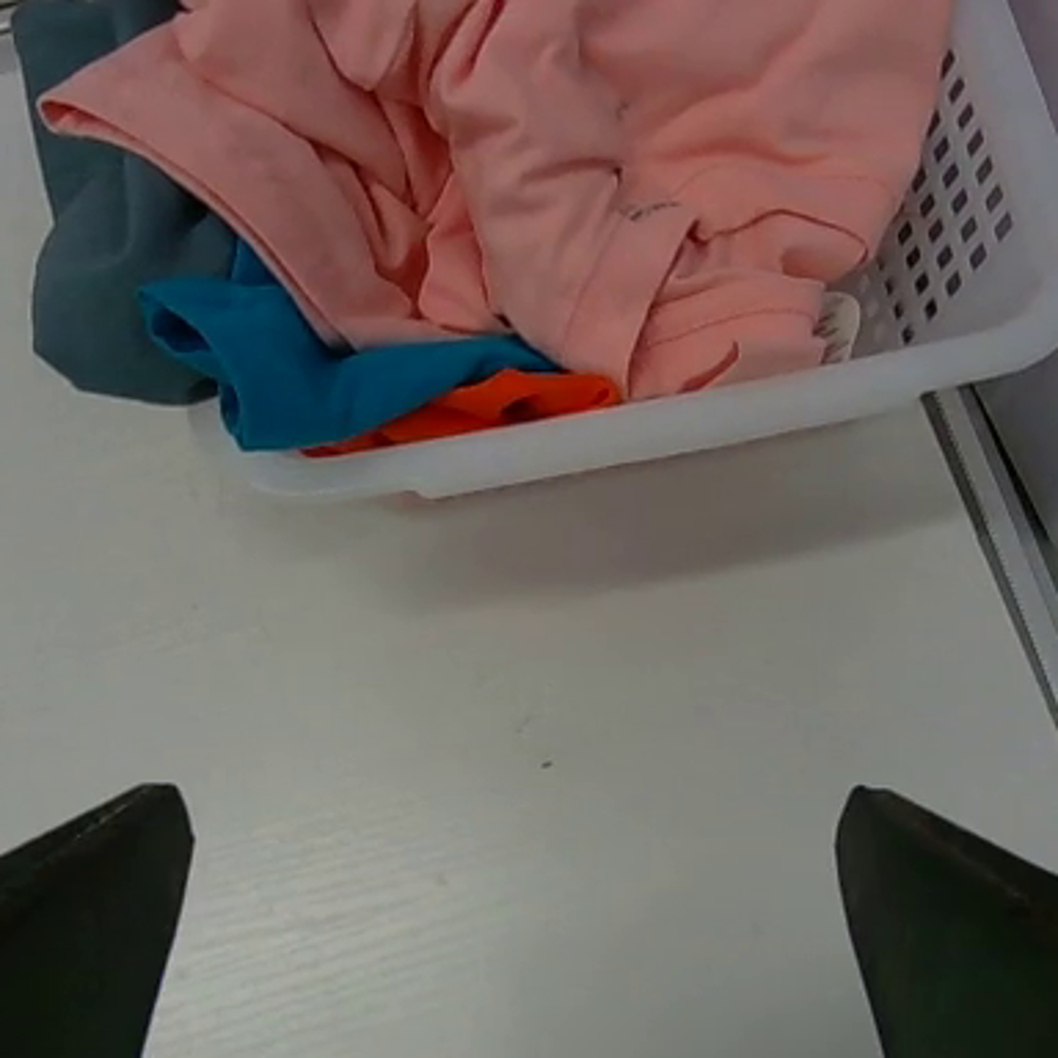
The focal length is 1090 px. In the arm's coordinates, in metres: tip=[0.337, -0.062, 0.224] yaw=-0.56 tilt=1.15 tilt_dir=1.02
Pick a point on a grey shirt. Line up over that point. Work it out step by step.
Grey shirt: at (92, 276)
Spot straight below the gripper: (547, 916)
Gap right in the image ≈ -0.113 m
Gap up in the image ≈ 0.154 m
Image right, in the arm's axes = (cos(yaw), sin(yaw)) = (cos(-0.56), sin(-0.56)) = (0.847, -0.531)
Image up, in the arm's axes = (-sin(yaw), cos(yaw)) = (0.531, 0.847)
Move = gap right × image right + gap up × image up = -0.113 × (0.847, -0.531) + 0.154 × (0.531, 0.847) = (-0.014, 0.190) m
Target = tip + move = (0.337, -0.062) + (-0.014, 0.190) = (0.323, 0.128) m
Distance to move = √((-0.014)² + 0.190²) = 0.191 m
Lined up before the move (within 0.02 m)? 0.191 ≥ 0.02, so no
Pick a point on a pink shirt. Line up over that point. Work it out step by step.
Pink shirt: at (574, 139)
Spot straight below the gripper: (547, 916)
Gap right in the image ≈ 0.014 m
Gap up in the image ≈ 0.213 m
Image right, in the arm's axes = (cos(yaw), sin(yaw)) = (cos(-0.56), sin(-0.56)) = (0.847, -0.531)
Image up, in the arm's axes = (-sin(yaw), cos(yaw)) = (0.531, 0.847)
Move = gap right × image right + gap up × image up = 0.014 × (0.847, -0.531) + 0.213 × (0.531, 0.847) = (0.125, 0.173) m
Target = tip + move = (0.337, -0.062) + (0.125, 0.173) = (0.462, 0.111) m
Distance to move = √(0.125² + 0.173²) = 0.213 m
Lined up before the move (within 0.02 m)? 0.213 ≥ 0.02, so no
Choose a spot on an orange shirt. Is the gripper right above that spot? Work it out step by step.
Orange shirt: at (491, 409)
Spot straight below the gripper: (547, 916)
Gap right in the image ≈ -0.011 m
Gap up in the image ≈ 0.137 m
Image right, in the arm's axes = (cos(yaw), sin(yaw)) = (cos(-0.56), sin(-0.56)) = (0.847, -0.531)
Image up, in the arm's axes = (-sin(yaw), cos(yaw)) = (0.531, 0.847)
Move = gap right × image right + gap up × image up = -0.011 × (0.847, -0.531) + 0.137 × (0.531, 0.847) = (0.063, 0.122) m
Target = tip + move = (0.337, -0.062) + (0.063, 0.122) = (0.400, 0.060) m
Distance to move = √(0.063² + 0.122²) = 0.137 m
Lined up (within 0.02 m)? 0.137 ≥ 0.02, so no
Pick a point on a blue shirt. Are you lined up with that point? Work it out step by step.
Blue shirt: at (312, 373)
Spot straight below the gripper: (547, 916)
Gap right in the image ≈ -0.059 m
Gap up in the image ≈ 0.137 m
Image right, in the arm's axes = (cos(yaw), sin(yaw)) = (cos(-0.56), sin(-0.56)) = (0.847, -0.531)
Image up, in the arm's axes = (-sin(yaw), cos(yaw)) = (0.531, 0.847)
Move = gap right × image right + gap up × image up = -0.059 × (0.847, -0.531) + 0.137 × (0.531, 0.847) = (0.023, 0.147) m
Target = tip + move = (0.337, -0.062) + (0.023, 0.147) = (0.360, 0.085) m
Distance to move = √(0.023² + 0.147²) = 0.149 m
Lined up (within 0.02 m)? 0.149 ≥ 0.02, so no
